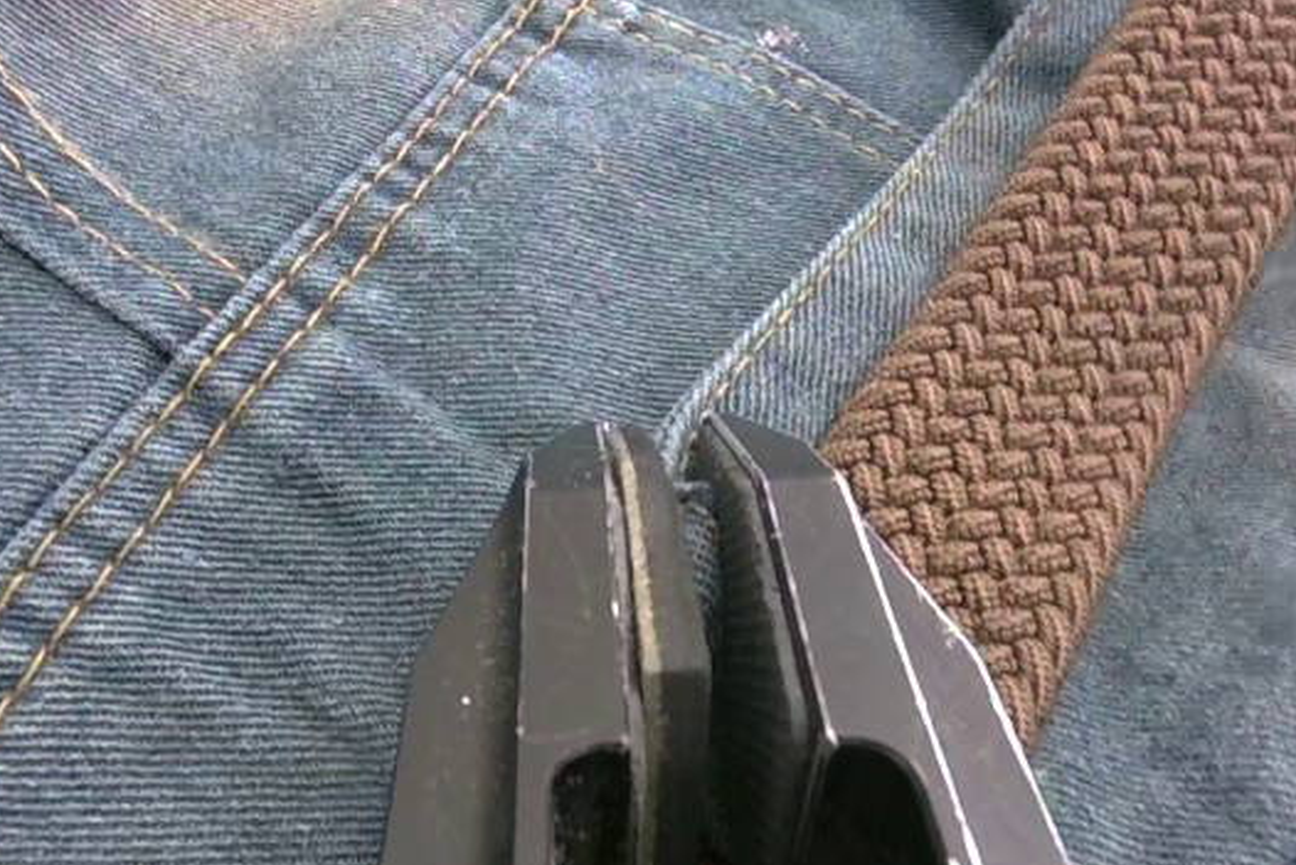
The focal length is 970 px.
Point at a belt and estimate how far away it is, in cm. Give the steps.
Location: (1090, 326)
Edge pixels: (999, 198), (1235, 317)
Size in the image = sqrt((1235 - 999)^2 + (317 - 198)^2) = 264 px
Real size ≈ 2.9 cm
Depth = focal length * real size / size in the image = 970 * 2.9 / 264 = 10.7 cm
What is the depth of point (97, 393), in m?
0.10
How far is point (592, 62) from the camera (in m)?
0.13
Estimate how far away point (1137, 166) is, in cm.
11.3
